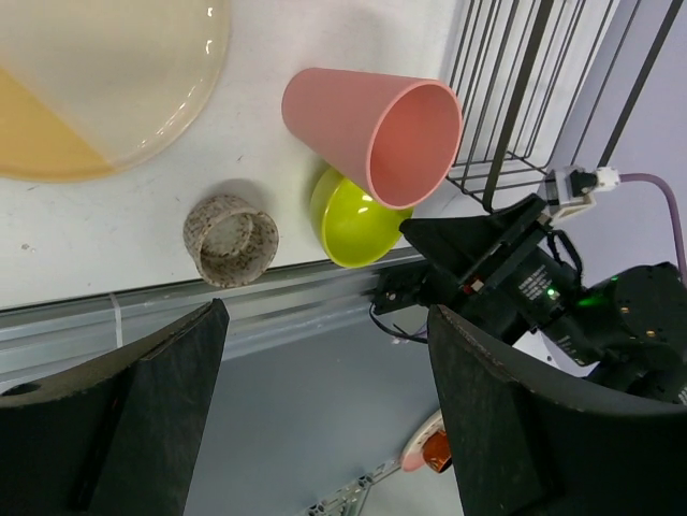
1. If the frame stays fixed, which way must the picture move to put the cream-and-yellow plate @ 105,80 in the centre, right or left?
Right
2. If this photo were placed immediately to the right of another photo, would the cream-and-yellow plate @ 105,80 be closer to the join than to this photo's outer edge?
Yes
